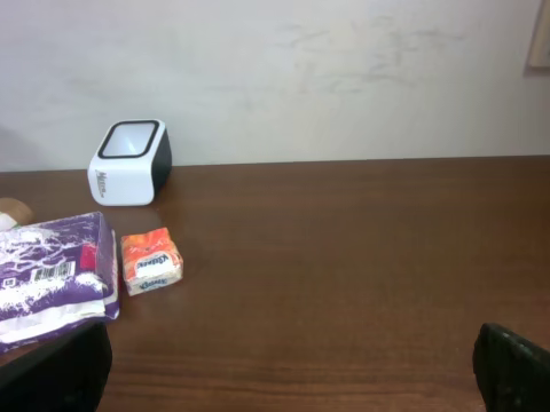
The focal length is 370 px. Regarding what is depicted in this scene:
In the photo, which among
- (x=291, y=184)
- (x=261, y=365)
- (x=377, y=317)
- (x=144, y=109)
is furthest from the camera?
(x=144, y=109)

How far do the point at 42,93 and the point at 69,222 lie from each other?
0.346 meters

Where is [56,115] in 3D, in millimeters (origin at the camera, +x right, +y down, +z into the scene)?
(-362, -152, 628)

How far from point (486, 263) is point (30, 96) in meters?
0.703

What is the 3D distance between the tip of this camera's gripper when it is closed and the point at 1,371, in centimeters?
5.9

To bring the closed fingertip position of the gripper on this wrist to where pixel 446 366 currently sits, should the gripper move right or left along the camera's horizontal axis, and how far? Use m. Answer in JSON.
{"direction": "right", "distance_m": 0.125}

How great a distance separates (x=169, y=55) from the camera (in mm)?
568

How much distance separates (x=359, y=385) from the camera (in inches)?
10.45

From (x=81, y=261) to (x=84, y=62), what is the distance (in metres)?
0.393

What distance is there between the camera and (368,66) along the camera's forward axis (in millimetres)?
553

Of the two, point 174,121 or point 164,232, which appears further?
point 174,121

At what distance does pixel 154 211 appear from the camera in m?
0.518

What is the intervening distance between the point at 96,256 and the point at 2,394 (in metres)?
0.301

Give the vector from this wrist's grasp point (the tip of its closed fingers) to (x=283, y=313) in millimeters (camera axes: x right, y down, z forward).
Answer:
(4, 61, 238)

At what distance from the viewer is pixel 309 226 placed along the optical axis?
1.490ft

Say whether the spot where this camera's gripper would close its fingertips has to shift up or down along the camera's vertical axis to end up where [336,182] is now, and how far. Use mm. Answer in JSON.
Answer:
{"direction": "up", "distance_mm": 70}

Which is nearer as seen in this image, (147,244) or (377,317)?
(377,317)

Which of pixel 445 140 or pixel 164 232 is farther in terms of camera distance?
pixel 445 140

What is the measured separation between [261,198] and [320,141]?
0.162 meters

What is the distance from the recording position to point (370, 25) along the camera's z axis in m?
0.526

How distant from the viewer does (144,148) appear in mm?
533

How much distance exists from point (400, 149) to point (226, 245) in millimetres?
350

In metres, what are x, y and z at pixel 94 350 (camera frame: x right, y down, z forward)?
(-0.043, 0.034, 0.089)

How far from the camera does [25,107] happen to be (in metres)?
0.626

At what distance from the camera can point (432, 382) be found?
0.262 meters

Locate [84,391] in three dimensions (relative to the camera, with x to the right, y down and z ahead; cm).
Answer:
(-4.3, 4.2, 8.6)

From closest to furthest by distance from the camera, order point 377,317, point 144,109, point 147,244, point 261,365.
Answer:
point 261,365 < point 377,317 < point 147,244 < point 144,109
